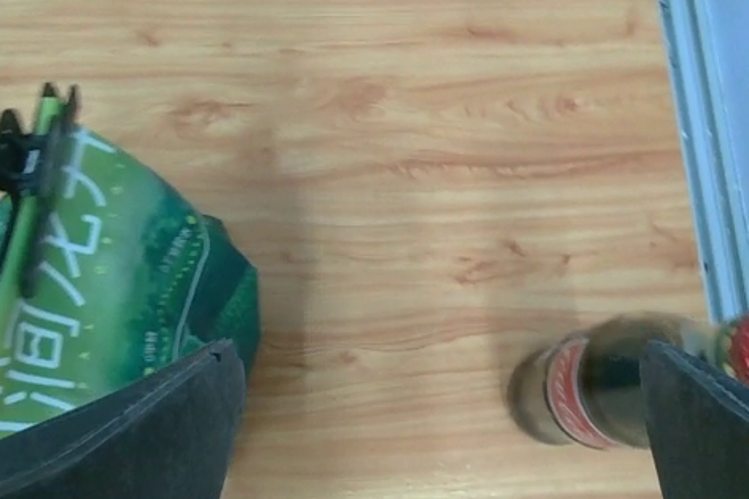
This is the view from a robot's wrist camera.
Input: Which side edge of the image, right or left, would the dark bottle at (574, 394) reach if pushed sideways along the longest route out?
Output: Left
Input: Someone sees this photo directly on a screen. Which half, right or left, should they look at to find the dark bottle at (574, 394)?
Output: Right
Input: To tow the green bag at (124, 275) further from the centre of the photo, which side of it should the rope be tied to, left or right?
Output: Left
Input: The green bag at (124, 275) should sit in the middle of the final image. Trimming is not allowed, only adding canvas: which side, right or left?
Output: Left
